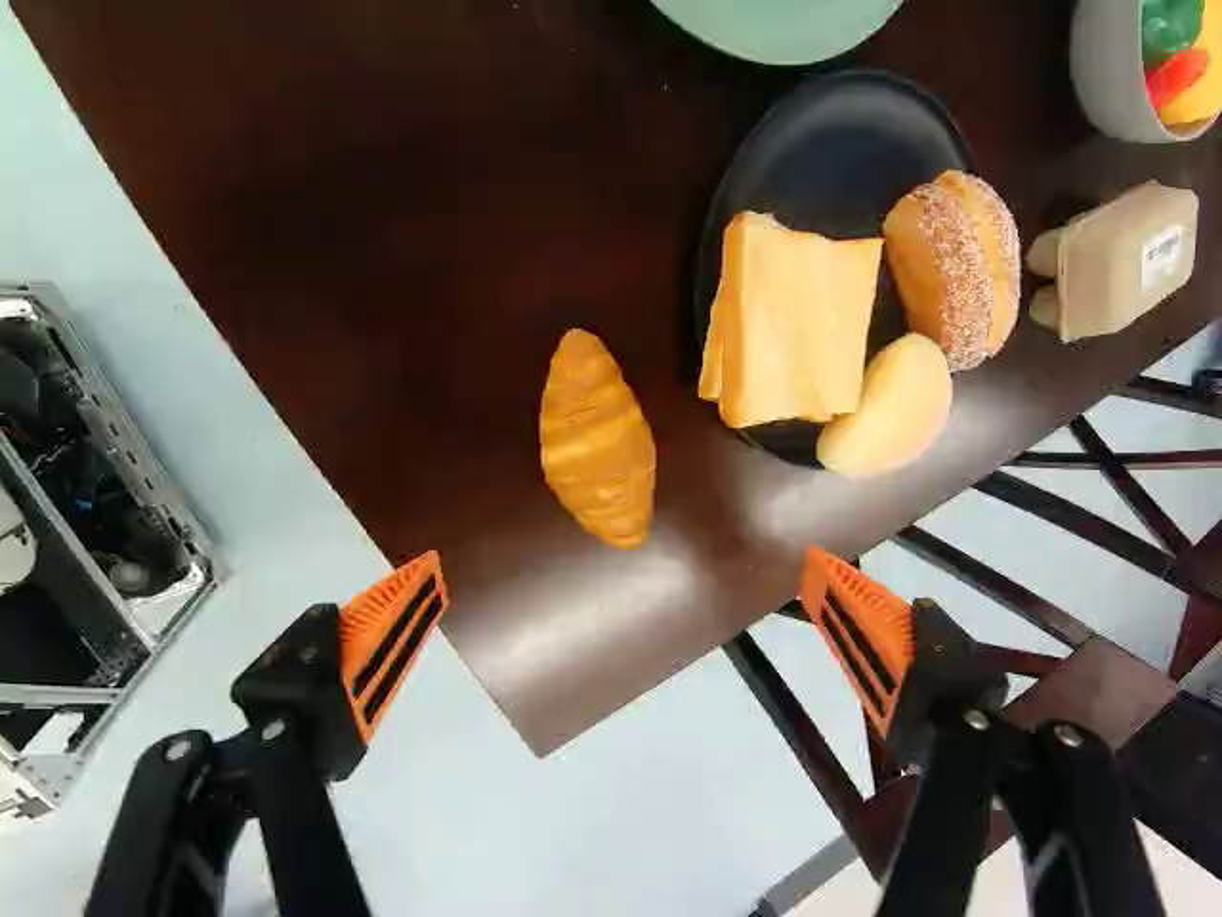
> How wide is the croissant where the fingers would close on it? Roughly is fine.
0.07 m
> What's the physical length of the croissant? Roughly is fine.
0.12 m
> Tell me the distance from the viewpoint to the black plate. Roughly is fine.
0.28 m
